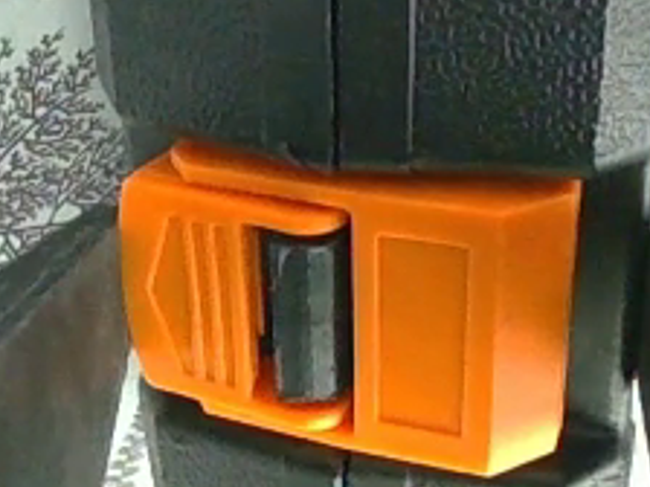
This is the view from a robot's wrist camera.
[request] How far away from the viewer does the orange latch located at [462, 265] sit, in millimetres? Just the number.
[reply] 118
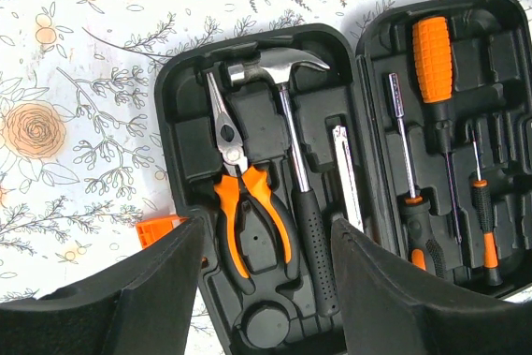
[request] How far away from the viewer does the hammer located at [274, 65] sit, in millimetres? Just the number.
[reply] 254
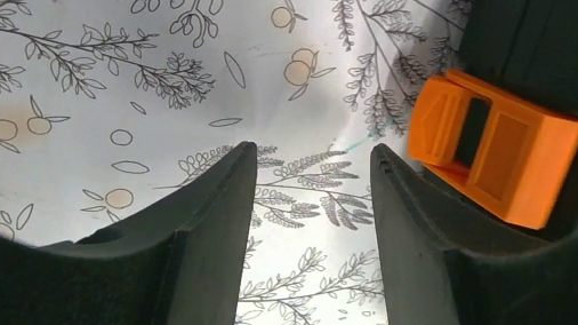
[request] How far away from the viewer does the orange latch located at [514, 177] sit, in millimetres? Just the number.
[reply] 132
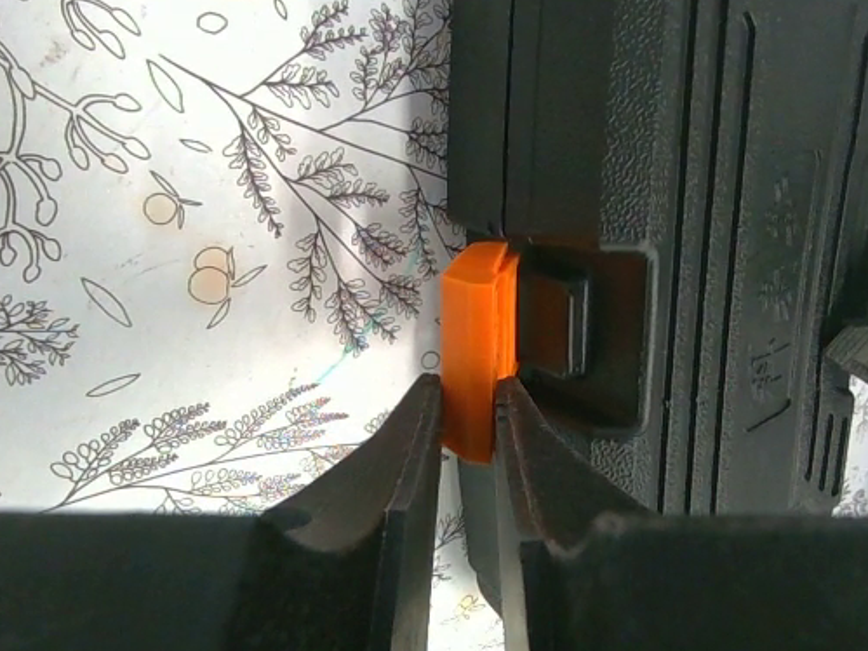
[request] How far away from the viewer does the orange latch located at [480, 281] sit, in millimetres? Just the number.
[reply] 132
